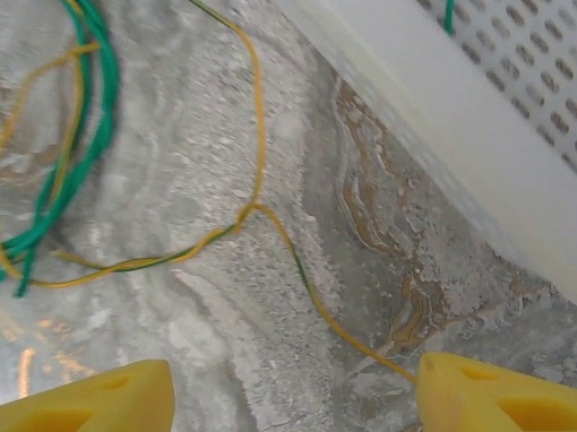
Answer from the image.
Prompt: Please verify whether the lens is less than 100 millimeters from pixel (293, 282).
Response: No

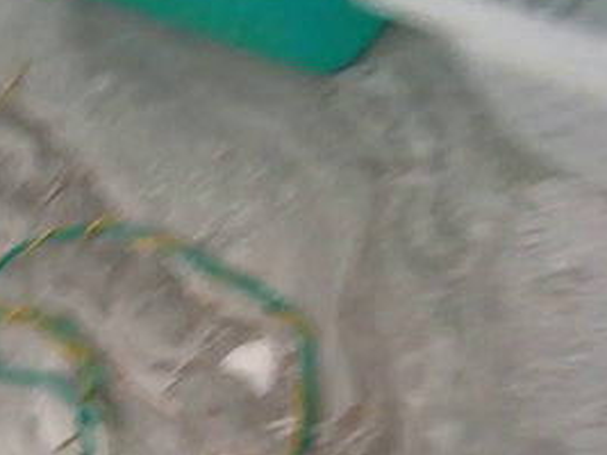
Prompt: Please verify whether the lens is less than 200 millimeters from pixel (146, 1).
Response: No

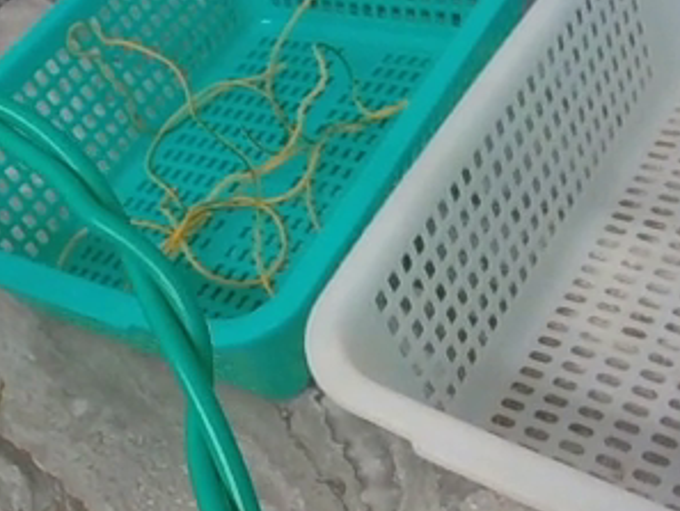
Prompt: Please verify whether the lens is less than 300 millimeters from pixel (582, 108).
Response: No

